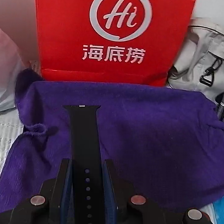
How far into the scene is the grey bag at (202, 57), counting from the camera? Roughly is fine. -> Its depth is about 330 millimeters.
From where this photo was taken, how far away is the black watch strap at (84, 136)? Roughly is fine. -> Depth: 135 millimeters.
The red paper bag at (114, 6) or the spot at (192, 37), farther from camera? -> I think the spot at (192, 37).
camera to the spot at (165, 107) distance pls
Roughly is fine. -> Depth: 345 millimeters.
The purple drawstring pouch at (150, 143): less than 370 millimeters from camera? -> Yes
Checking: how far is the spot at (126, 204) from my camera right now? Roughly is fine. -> The depth is 78 millimeters.
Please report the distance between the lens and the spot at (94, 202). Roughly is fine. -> That's 110 millimeters.
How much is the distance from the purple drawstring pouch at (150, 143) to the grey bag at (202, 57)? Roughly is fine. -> About 200 millimeters.
